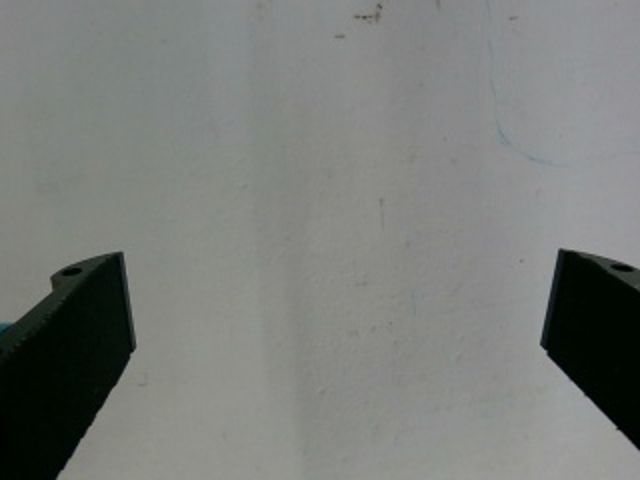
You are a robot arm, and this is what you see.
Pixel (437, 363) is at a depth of 9.8 inches.
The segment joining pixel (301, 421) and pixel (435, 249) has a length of 4.8 inches.
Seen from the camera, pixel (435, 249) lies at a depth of 9.4 inches.
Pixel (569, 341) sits 3.7 inches from the camera.
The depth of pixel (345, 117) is 8.8 inches.
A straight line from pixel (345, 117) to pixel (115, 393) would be 7.6 inches long.
